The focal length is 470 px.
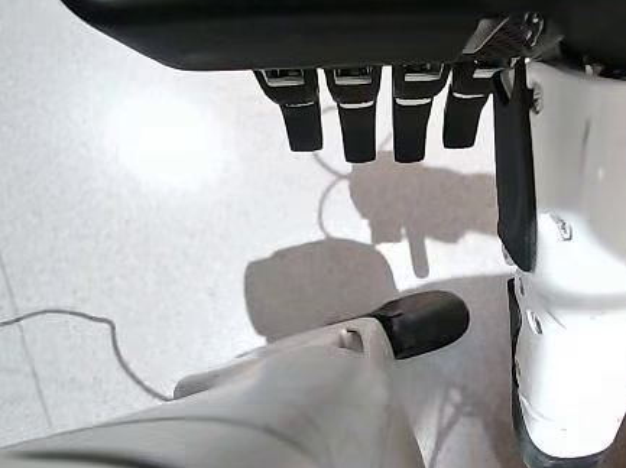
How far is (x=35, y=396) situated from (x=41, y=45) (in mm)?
435

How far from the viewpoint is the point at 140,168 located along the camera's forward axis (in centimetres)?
61.9

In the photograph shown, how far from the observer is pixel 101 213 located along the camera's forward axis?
61.9 centimetres

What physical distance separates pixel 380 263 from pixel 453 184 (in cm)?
13.6

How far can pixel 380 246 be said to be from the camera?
0.573 m

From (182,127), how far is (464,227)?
0.378 meters

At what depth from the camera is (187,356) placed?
591 millimetres

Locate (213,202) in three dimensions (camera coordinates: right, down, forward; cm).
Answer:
(-12.0, -4.0, 60.3)

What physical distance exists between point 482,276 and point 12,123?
61.9cm

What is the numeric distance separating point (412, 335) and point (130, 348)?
0.329 metres

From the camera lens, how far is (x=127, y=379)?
59.9 cm

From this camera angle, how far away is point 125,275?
609 mm

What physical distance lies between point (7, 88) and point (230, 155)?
0.300m

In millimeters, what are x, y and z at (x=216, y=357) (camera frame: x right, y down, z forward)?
(-109, 142, 586)

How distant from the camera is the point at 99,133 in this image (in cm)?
63.0

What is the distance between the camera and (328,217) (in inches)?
23.01

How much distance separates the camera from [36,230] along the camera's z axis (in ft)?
2.060

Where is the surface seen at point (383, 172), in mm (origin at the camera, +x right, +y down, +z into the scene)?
(90, -78, 583)
